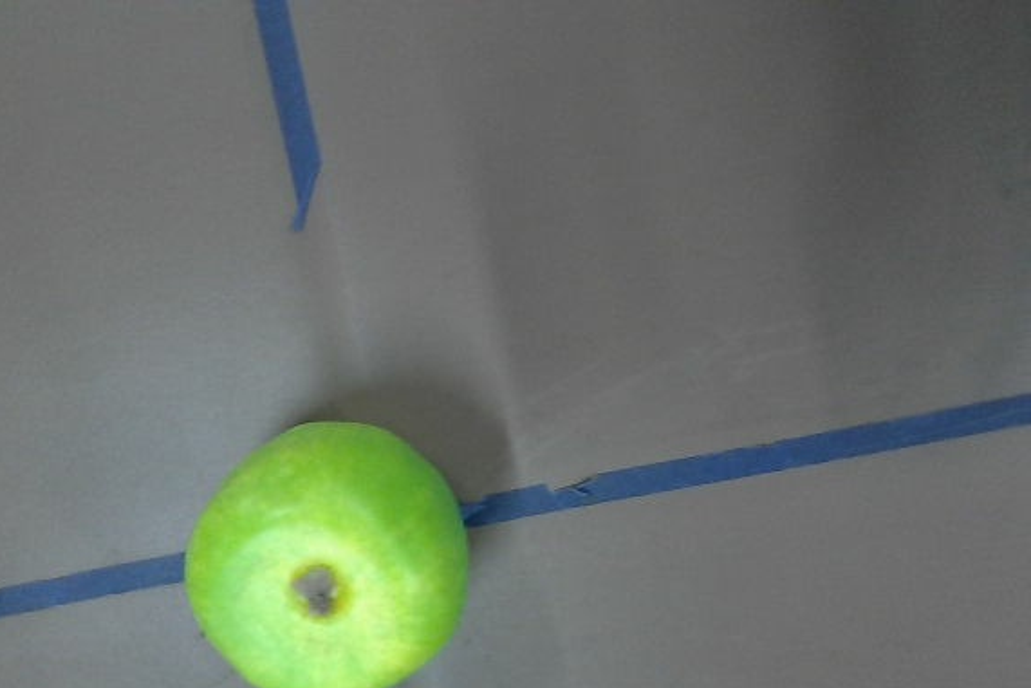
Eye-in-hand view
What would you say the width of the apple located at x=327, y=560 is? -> About 0.075 m.
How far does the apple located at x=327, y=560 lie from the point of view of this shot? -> About 0.212 m.
